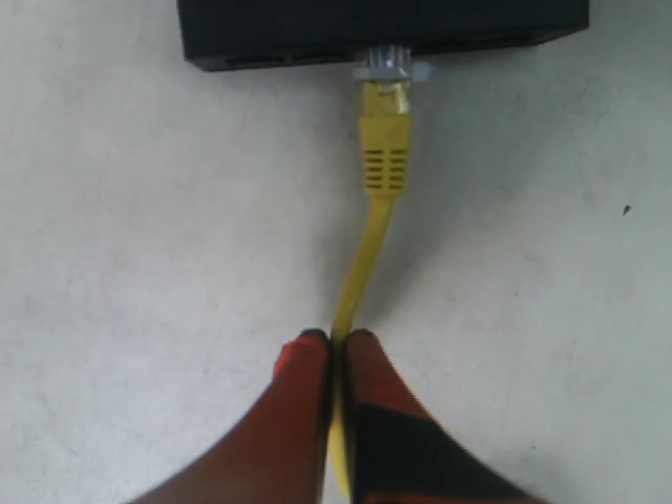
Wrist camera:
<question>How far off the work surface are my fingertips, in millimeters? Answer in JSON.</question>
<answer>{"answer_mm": 19}</answer>
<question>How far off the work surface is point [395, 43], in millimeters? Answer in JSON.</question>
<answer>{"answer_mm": 25}</answer>
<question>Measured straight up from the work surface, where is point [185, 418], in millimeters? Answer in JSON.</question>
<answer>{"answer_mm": 0}</answer>
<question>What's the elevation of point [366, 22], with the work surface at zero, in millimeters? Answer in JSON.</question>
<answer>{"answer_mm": 26}</answer>
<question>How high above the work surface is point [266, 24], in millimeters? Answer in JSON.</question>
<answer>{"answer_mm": 25}</answer>
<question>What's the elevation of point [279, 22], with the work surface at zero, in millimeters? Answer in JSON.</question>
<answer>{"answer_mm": 26}</answer>
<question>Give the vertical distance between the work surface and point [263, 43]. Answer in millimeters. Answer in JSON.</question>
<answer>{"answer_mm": 25}</answer>
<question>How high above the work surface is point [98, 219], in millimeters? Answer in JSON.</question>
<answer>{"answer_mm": 0}</answer>
